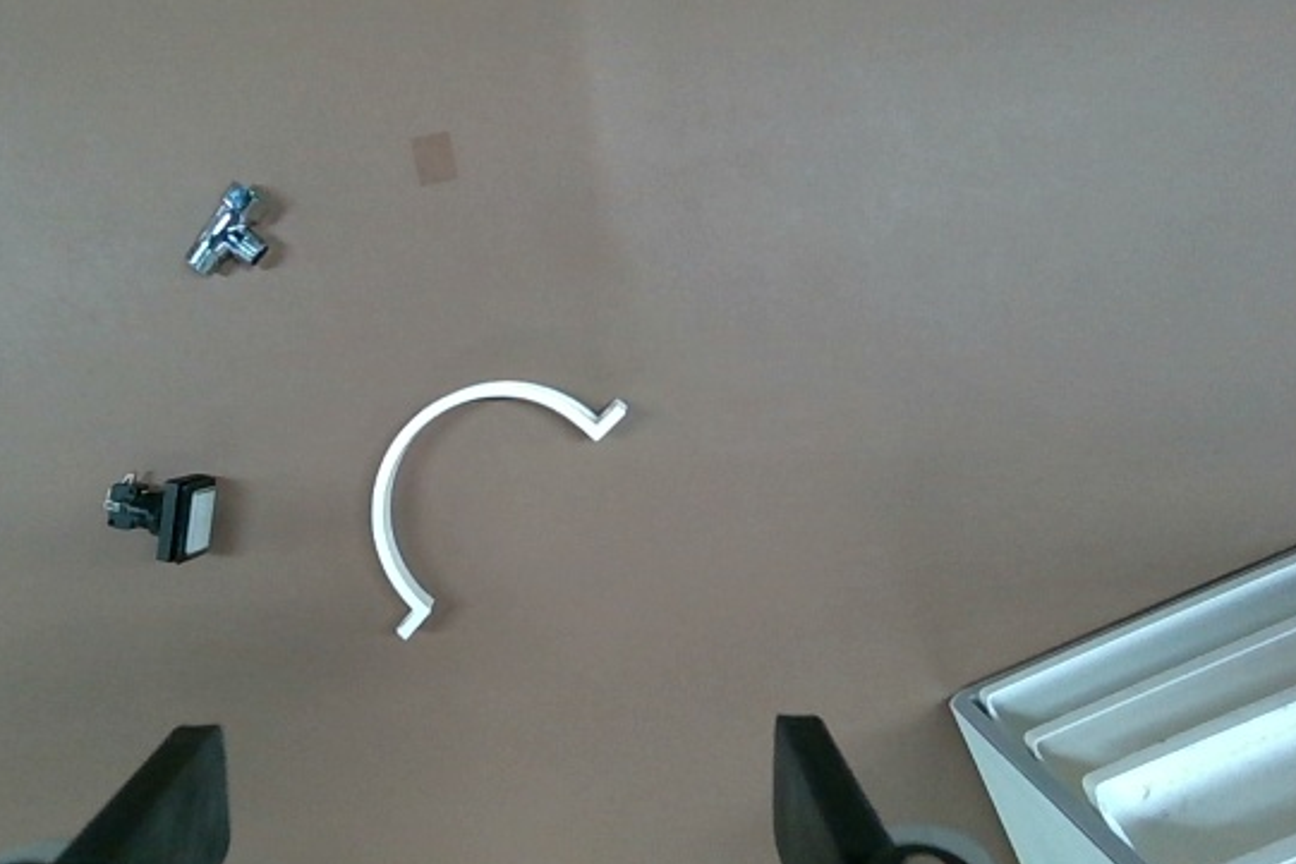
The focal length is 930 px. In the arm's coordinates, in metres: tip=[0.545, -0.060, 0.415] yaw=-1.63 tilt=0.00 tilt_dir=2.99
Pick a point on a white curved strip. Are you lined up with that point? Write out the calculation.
White curved strip: pixel (525, 391)
Where the gripper would land: (548, 426)
Offset right in the picture ≈ -0.013 m
Offset up in the picture ≈ 0.024 m
Picture right, in the arm's axes = (cos(yaw), sin(yaw)) = (cos(-1.63), sin(-1.63)) = (-0.059, -0.998)
Picture up, in the arm's axes = (-sin(yaw), cos(yaw)) = (0.998, -0.059)
Move = offset right · picture right + offset up · picture up = -0.013 · (-0.059, -0.998) + 0.024 · (0.998, -0.059) = (0.025, 0.012) m
New position = tip + move = (0.545, -0.060) + (0.025, 0.012) = (0.570, -0.048) m
Length of the move = √(0.025² + 0.012²) = 0.028 m
Lined up (within 0.02 m)? 0.028 ≥ 0.02, so no
